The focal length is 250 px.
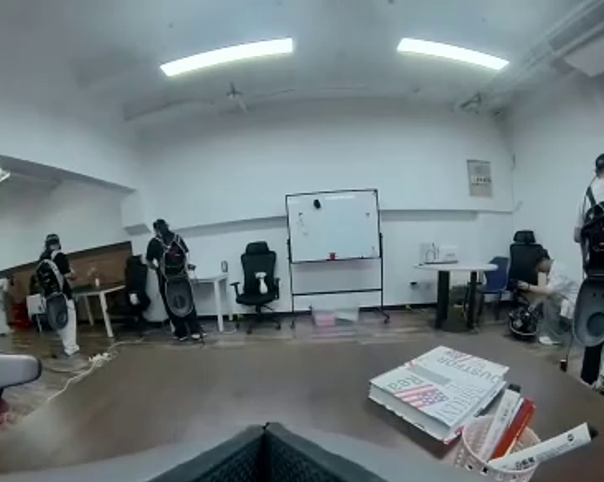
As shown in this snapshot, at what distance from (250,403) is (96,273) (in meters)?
4.611

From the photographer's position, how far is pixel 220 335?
2.882 metres

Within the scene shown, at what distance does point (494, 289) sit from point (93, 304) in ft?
20.724

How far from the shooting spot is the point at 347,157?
3537 mm

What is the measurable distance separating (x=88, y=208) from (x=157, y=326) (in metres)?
2.410

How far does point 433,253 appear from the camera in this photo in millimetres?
2946

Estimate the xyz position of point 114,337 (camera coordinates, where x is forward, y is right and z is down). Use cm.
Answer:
(278.0, -267.5, 127.4)

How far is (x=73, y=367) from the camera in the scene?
1.826m

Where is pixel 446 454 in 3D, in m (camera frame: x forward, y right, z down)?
(0.246, 0.215, 0.279)

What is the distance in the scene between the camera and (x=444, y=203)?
3.524 m

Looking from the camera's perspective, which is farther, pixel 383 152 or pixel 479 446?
pixel 383 152

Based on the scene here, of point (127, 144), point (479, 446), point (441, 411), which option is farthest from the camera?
point (127, 144)

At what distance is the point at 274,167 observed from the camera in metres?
3.527

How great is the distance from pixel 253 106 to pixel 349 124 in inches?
54.16

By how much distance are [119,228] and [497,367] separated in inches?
179.35

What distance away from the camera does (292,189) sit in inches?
138.58

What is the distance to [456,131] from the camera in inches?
140.03

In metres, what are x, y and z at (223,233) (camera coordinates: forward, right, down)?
(3.555, -1.129, -0.132)

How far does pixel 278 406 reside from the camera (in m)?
0.386

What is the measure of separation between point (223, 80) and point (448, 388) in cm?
374.3

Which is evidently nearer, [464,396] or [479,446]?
[479,446]

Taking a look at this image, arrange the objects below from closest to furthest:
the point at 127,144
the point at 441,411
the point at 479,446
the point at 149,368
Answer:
the point at 479,446
the point at 441,411
the point at 149,368
the point at 127,144

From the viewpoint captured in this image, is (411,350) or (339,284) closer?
(411,350)
